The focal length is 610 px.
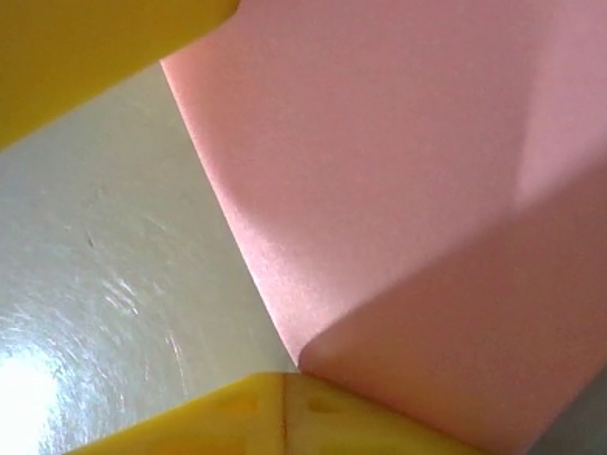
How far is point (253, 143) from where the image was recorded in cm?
7.9

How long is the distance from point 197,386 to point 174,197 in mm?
36

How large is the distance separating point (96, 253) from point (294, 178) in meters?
0.049

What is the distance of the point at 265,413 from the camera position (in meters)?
0.078

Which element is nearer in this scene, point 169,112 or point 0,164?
point 169,112

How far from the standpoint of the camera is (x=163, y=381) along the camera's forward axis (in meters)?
0.114

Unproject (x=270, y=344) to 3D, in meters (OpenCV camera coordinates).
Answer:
(-0.005, 0.018, 0.095)

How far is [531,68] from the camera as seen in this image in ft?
0.194

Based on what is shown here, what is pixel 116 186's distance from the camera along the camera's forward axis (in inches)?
3.93

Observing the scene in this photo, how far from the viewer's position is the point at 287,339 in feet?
0.295

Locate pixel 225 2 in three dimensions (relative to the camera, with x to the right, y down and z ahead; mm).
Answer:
(-8, -22, 58)

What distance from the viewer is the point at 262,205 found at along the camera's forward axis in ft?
0.271

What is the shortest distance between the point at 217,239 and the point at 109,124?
2.6cm

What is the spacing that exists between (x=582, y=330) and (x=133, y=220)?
6.8 cm

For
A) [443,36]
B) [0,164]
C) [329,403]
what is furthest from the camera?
[0,164]

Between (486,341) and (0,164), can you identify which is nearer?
(486,341)

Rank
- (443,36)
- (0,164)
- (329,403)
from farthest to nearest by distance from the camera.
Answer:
(0,164), (329,403), (443,36)

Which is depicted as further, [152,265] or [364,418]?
[152,265]

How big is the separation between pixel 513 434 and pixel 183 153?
0.058m

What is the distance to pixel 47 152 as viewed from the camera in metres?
0.106

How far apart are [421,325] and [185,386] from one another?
0.169ft

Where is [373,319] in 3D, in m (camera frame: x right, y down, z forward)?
(0.009, 0.012, 0.081)

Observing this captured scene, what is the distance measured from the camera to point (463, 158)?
0.066 m
